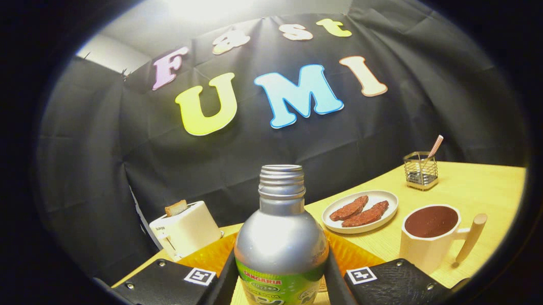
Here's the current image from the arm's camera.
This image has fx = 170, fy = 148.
Query: If I'm looking through this camera, how far away is the bottle at x=280, y=246?
Result: 8cm.
Query: Check whether the plate at x=360, y=211 lies at a greater depth than the orange coaster at x=353, y=254.
Result: Yep.
Query: the depth at the toaster at x=186, y=230?
Result: 32cm.
Query: Is the spot at x=327, y=155 less than 40cm from the camera?
Result: Nope.
Query: Need depth of the spot at x=333, y=138 from the camera.
Result: 62cm.
Query: If I'm looking through this camera, how far away is the spot at x=338, y=271?
Result: 7cm.
Query: Tell me the distance from the viewpoint to the spot at x=204, y=235.
Result: 37cm.
Query: Seen from the camera, which is farther off, the spot at x=175, y=87 or the spot at x=335, y=246?
Result: The spot at x=175, y=87.
